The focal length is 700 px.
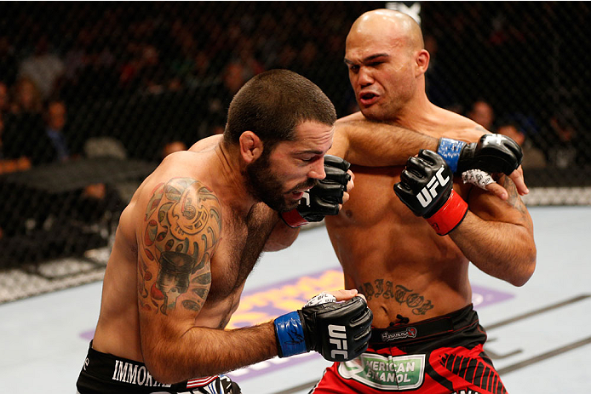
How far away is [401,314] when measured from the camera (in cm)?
215

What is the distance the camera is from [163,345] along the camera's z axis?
1.54m

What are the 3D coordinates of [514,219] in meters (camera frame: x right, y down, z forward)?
(0.65, 0.07, 2.07)

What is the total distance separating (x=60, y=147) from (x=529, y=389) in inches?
158

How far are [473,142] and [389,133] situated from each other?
255mm

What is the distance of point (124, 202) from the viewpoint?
558cm

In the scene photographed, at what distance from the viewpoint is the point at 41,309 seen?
14.3ft

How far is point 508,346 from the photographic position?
3459 millimetres

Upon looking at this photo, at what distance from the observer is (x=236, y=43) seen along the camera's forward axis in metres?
6.42

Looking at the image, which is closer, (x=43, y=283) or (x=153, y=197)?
(x=153, y=197)

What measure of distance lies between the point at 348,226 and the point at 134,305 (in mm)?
782

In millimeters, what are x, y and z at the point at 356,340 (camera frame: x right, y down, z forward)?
(145, 342, 1657)

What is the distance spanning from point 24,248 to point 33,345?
1228mm

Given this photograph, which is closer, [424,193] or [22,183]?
[424,193]

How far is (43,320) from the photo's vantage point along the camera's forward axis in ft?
13.7

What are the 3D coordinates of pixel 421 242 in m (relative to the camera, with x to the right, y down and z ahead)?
(0.39, 0.14, 2.15)

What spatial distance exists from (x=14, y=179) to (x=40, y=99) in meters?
1.07

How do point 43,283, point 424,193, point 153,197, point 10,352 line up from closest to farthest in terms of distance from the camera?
point 153,197, point 424,193, point 10,352, point 43,283

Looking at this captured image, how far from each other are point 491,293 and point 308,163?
9.08 ft

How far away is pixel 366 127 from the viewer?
2199mm

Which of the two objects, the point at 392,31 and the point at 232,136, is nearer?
the point at 232,136

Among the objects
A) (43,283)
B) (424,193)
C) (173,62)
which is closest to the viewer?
(424,193)

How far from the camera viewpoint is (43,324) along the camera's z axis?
161 inches
